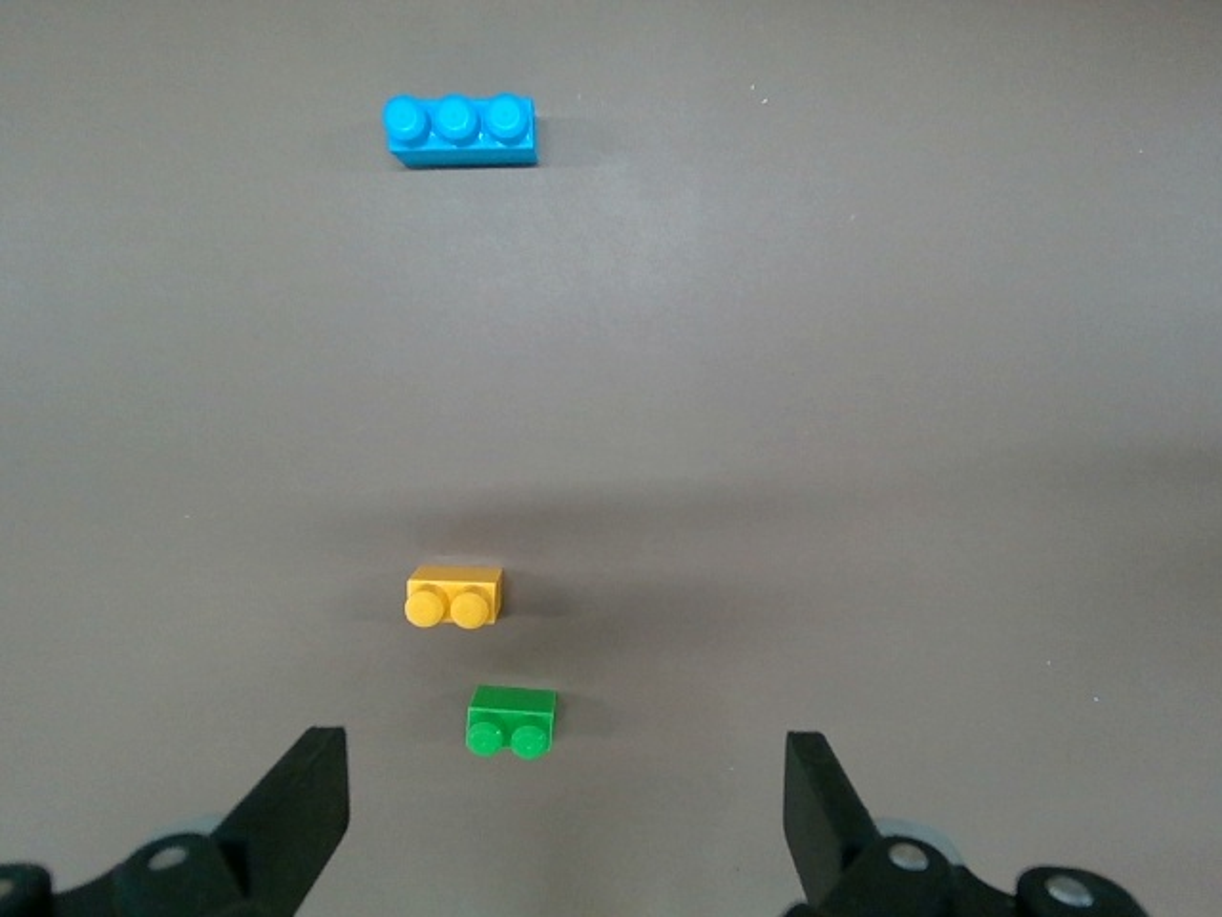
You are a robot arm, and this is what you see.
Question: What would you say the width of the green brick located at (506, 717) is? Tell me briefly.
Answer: Around 6.1 centimeters, I'd say.

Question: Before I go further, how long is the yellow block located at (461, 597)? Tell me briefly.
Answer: Approximately 6.4 centimeters.

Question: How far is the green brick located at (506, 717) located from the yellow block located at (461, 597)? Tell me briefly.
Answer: approx 9.8 centimeters

